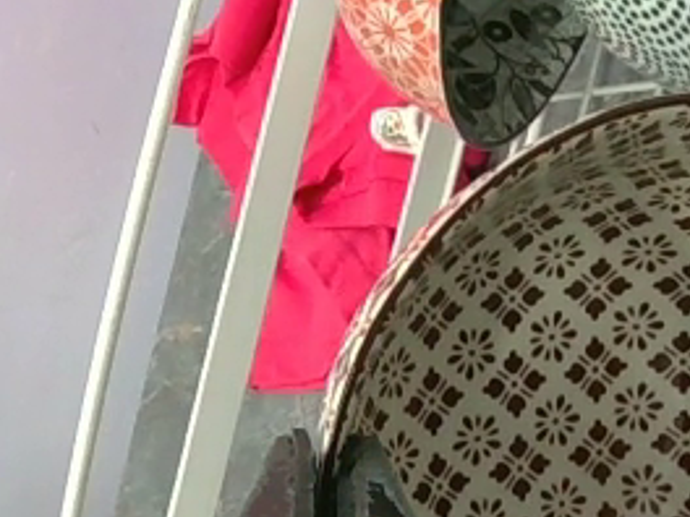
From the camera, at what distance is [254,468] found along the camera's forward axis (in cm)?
48.2

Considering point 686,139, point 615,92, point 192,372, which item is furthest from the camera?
point 192,372

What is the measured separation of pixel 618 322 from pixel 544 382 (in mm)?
18

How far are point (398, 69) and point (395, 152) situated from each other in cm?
15.4

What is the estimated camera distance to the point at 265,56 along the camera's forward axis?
54.8 centimetres

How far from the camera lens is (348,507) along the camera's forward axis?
11.1 cm

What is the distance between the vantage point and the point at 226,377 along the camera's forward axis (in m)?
0.289

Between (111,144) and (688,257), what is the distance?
546mm

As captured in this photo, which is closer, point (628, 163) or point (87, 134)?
point (628, 163)

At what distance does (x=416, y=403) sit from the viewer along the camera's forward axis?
0.550 feet

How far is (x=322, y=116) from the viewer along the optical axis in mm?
480

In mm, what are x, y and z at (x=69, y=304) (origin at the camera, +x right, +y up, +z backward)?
(-183, -31, -678)

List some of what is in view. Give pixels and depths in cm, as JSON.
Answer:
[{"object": "brown-lattice ceramic bowl", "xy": [686, 379], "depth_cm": 19.2}]

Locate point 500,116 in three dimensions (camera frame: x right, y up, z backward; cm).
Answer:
(4.1, 3.7, -27.5)

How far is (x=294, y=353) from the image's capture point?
1.513 feet

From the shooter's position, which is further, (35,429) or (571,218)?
(35,429)

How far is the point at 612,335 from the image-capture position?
18.7cm

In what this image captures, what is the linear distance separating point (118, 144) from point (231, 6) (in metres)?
0.166
